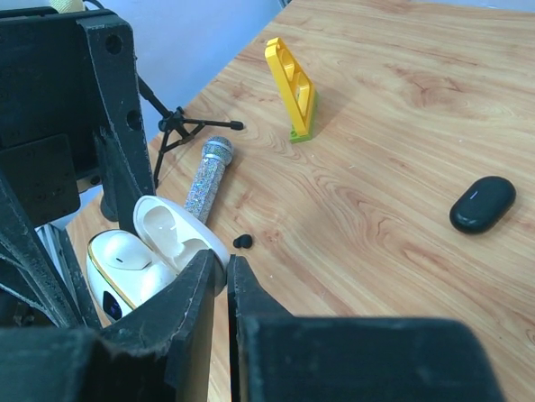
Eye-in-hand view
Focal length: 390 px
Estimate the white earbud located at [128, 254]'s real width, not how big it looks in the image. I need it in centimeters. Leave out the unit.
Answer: 1.8
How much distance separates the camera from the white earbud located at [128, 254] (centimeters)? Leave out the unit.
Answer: 14.9
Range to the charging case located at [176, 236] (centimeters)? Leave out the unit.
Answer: 15.6
